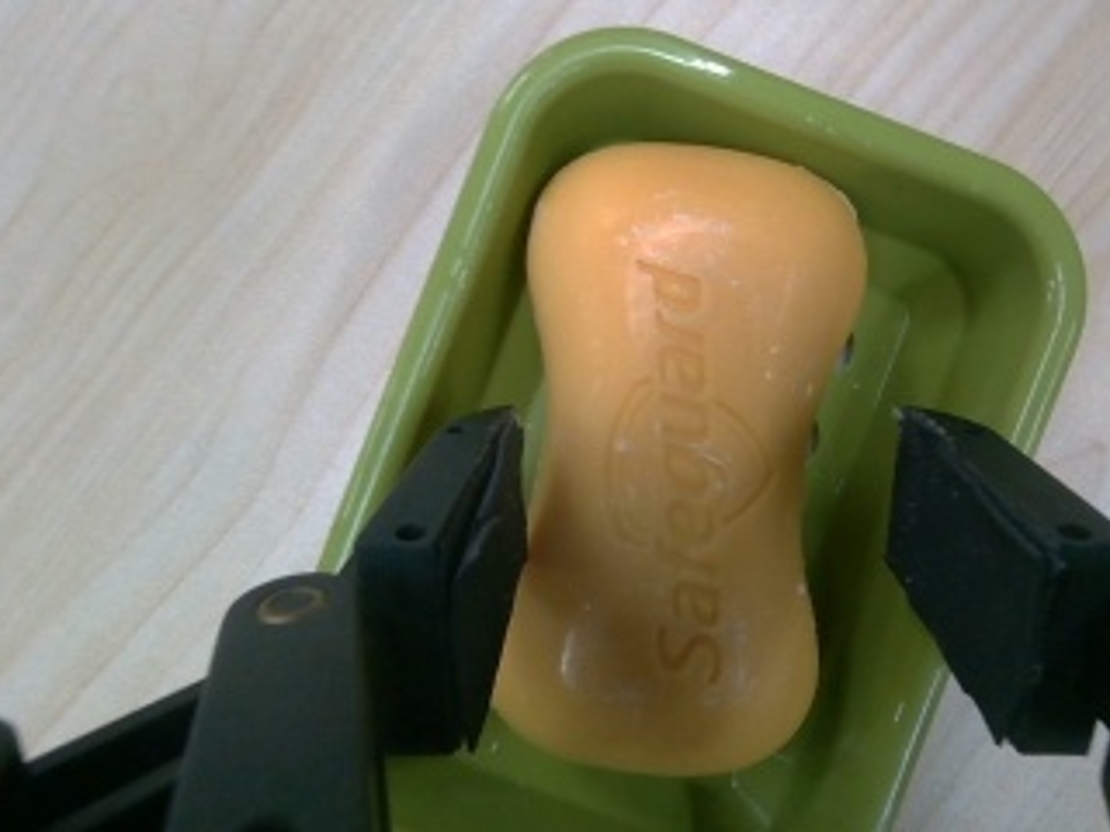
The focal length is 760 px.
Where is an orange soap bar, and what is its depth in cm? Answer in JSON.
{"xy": [692, 244], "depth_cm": 10.0}
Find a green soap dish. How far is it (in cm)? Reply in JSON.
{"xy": [972, 299], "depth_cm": 12.4}
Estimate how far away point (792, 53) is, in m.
0.145
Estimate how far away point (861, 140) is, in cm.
11.0
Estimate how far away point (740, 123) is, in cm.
11.5
